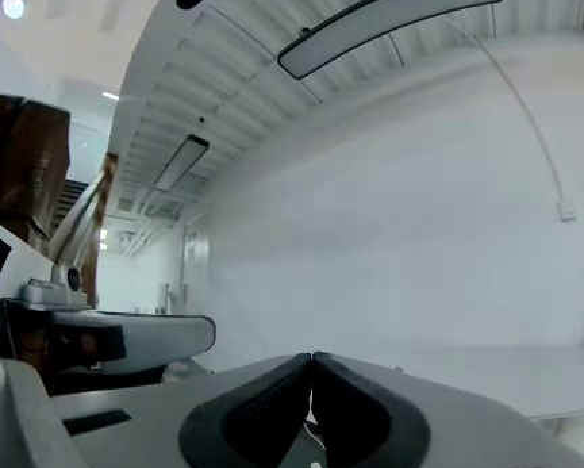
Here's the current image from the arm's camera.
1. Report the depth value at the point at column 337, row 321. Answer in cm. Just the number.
109.9
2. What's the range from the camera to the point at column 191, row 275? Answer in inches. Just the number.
106.6
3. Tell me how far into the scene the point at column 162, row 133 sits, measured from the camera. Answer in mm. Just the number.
2069
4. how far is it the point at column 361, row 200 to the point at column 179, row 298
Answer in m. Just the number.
2.970
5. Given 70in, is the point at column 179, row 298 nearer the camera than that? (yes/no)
no
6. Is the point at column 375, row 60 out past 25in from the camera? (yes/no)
yes
